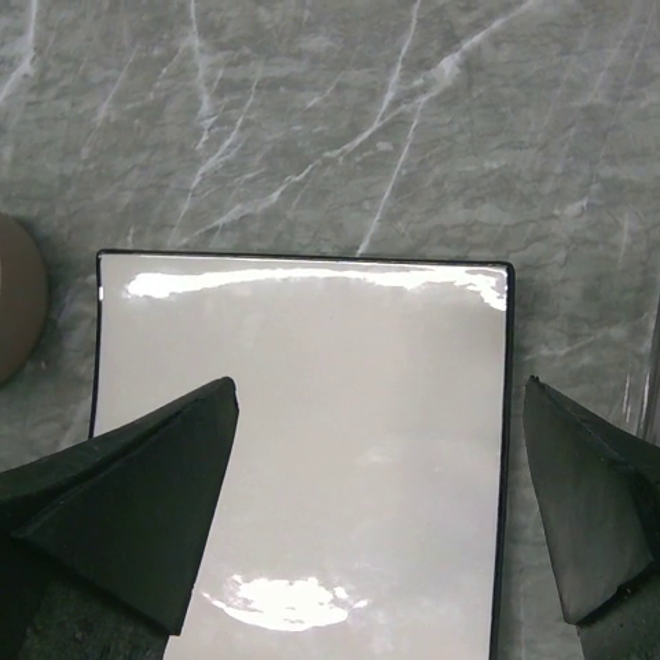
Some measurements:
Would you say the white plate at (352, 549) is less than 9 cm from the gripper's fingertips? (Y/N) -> N
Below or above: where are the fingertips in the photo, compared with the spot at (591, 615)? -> above
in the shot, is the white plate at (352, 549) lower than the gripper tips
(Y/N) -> Y
